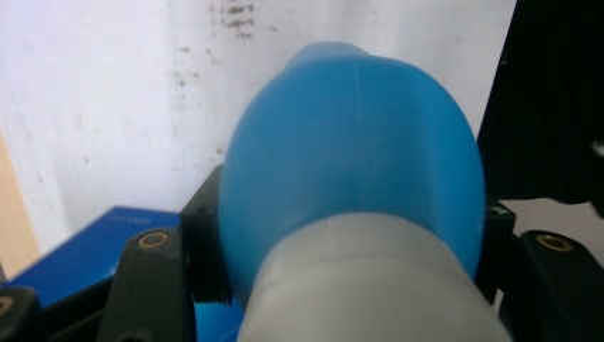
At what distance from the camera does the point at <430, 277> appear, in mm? around 49mm
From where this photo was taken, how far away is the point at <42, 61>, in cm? around 30cm
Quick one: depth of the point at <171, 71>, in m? around 0.30m
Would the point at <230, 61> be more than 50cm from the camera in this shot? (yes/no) no
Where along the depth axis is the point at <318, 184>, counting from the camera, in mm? around 68mm
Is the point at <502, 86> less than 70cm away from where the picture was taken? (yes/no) yes
